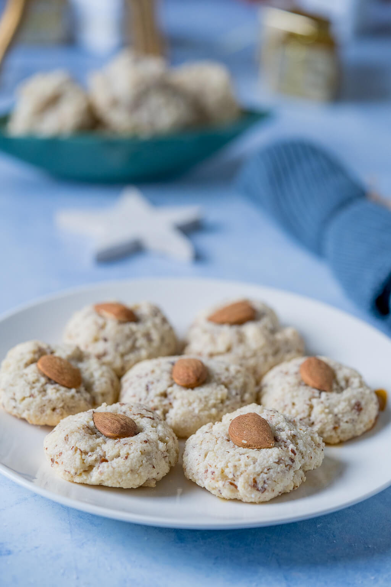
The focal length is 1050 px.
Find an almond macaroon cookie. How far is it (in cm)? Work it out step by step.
Pixel: (252, 455)
Edge pixels: (183, 462), (323, 446)
Span in the image = sqrt((323 - 183)^2 + (462 - 446)^2) = 141 px
Physical span ≈ 5.7 cm
Depth = focal length * physical span / span in the image = 1050 * 5.7 / 141 = 42.4 cm
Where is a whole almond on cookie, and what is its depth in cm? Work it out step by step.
Pixel: (234, 313)
Edge pixels: (207, 318), (254, 309)
Span in the image = sqrt((254 - 207)^2 + (318 - 309)^2) = 48 px
Physical span ≈ 2.3 cm
Depth = focal length * physical span / span in the image = 1050 * 2.3 / 48 = 50.3 cm
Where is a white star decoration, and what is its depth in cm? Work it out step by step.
Pixel: (134, 227)
Edge pixels: (57, 222), (194, 226)
Span in the image = sqrt((194 - 57)^2 + (226 - 222)^2) = 137 px
Physical span ≈ 8.7 cm
Depth = focal length * physical span / span in the image = 1050 * 8.7 / 137 = 66.7 cm
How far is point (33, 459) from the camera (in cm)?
42.8
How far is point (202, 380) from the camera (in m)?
0.462
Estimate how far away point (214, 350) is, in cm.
49.6
